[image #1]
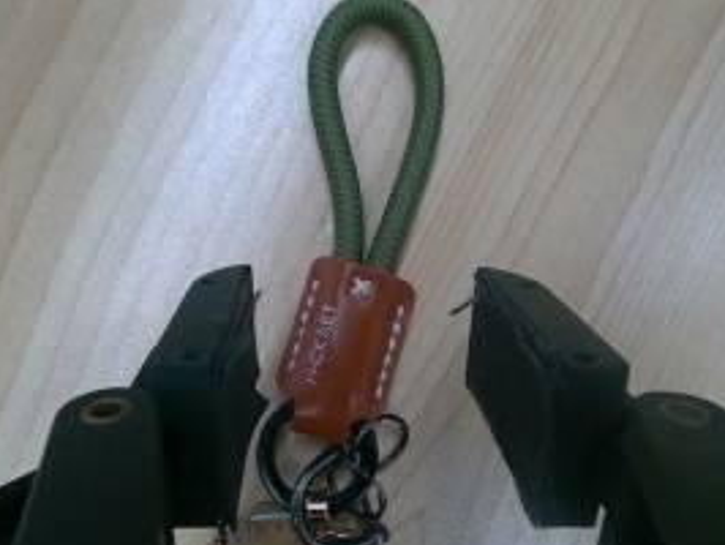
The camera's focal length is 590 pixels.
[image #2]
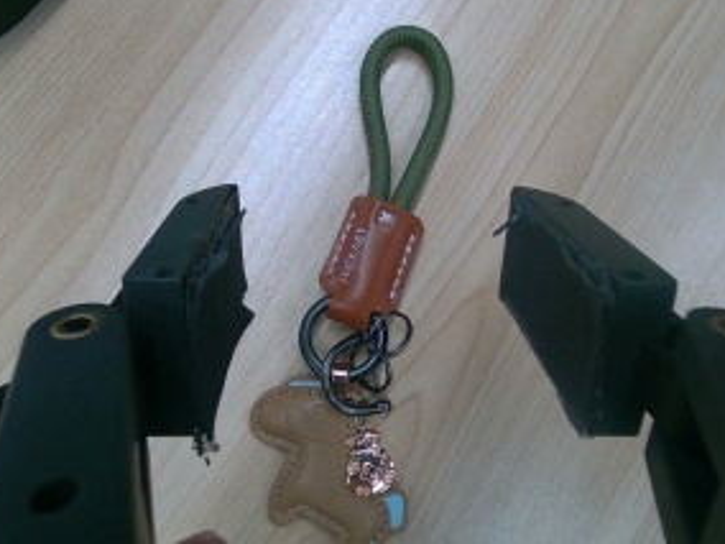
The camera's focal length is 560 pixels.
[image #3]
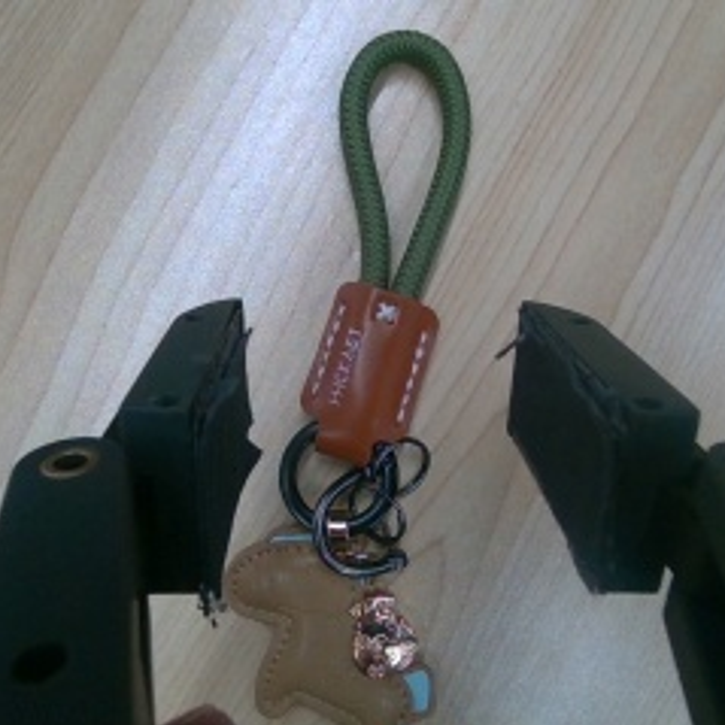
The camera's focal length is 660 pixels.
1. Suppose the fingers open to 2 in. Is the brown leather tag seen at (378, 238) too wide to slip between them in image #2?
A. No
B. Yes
A
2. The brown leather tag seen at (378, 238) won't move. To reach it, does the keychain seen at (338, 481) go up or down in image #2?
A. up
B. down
A
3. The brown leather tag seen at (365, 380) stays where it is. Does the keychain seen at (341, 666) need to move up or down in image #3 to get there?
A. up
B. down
A
